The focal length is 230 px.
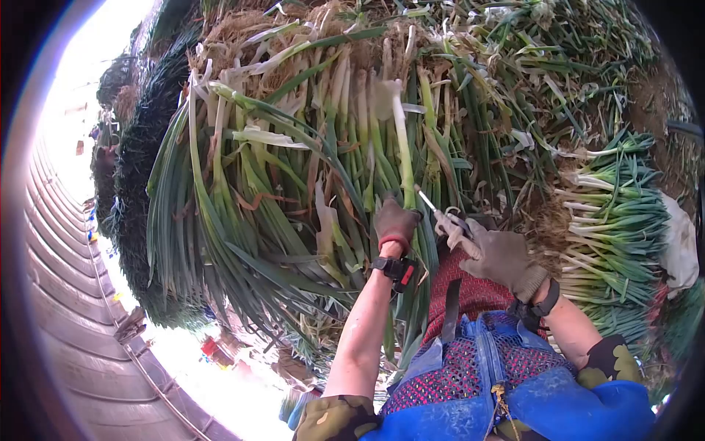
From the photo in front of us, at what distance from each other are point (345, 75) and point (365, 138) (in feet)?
0.64

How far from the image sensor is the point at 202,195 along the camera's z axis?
0.48 metres

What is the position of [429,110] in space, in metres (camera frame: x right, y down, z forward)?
(0.163, -0.312, 0.537)

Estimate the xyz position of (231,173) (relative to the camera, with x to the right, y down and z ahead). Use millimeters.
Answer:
(-389, -152, 547)

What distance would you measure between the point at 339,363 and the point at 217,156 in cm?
54.2

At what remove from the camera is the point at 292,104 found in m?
0.49

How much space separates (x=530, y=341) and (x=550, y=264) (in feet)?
3.24

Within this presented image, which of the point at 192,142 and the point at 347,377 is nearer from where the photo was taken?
the point at 347,377

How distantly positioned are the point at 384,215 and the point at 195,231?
0.61m

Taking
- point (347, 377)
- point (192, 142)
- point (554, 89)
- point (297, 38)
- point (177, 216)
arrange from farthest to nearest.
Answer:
point (554, 89) > point (177, 216) > point (192, 142) > point (297, 38) > point (347, 377)

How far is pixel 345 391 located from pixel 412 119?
62.5 centimetres

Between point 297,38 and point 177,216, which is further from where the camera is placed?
point 177,216

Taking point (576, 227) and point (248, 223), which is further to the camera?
point (576, 227)

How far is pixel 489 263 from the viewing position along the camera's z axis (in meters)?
0.32

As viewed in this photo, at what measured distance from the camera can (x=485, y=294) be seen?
1.557 feet

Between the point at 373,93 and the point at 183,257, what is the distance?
793 millimetres

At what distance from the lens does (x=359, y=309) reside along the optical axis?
35.7 cm

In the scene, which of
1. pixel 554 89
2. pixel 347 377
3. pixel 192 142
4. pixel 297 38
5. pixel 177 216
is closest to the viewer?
pixel 347 377

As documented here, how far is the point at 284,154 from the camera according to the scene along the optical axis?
21.33 inches

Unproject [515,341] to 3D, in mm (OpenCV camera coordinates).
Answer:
(188, 148, 218)

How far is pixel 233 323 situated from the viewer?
83.15 inches

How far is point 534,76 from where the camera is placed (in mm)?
688

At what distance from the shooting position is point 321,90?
1.680 feet
